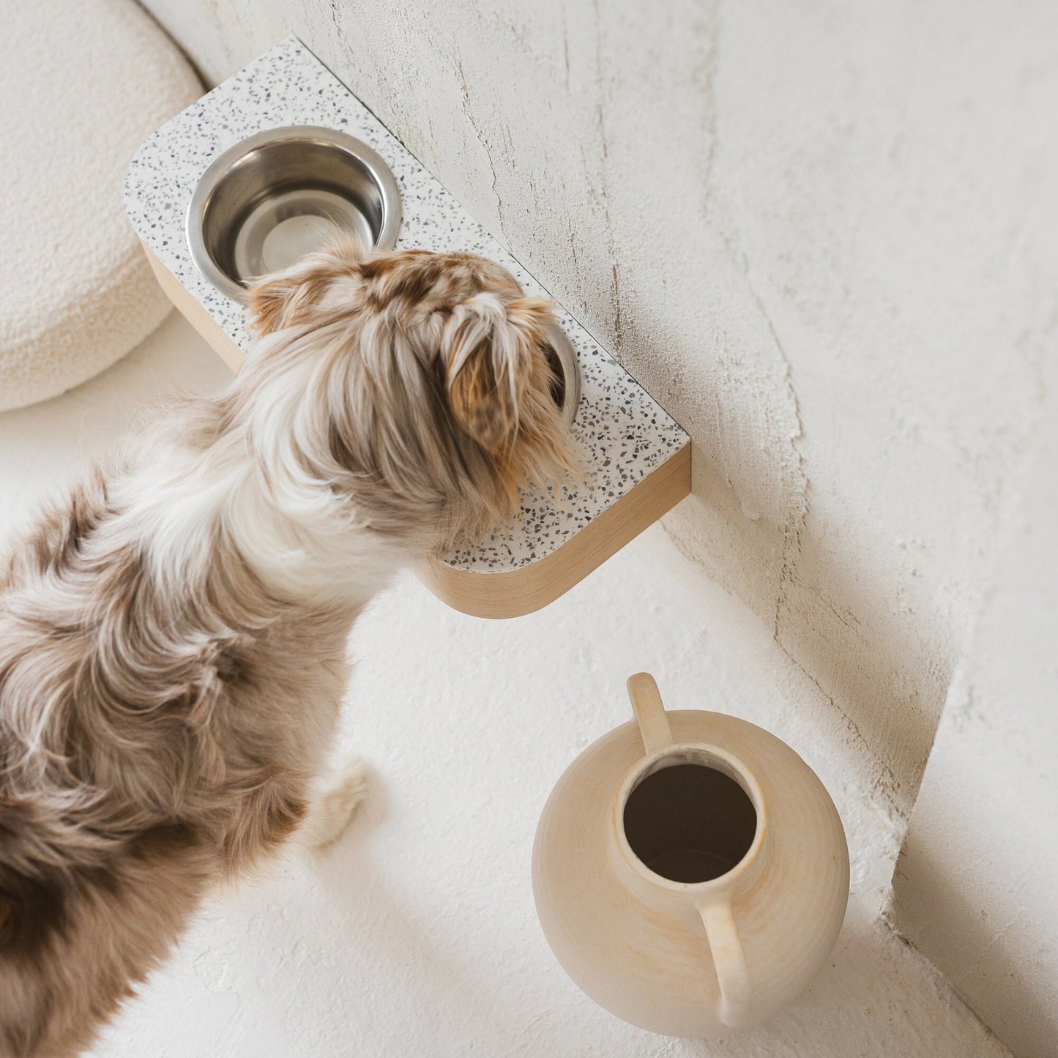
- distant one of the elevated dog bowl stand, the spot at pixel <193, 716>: The elevated dog bowl stand.
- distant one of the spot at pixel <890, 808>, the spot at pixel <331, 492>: The spot at pixel <890, 808>.
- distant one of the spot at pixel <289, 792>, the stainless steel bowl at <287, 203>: The stainless steel bowl at <287, 203>.
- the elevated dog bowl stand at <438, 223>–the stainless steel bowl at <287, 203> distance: 15.7 centimetres.
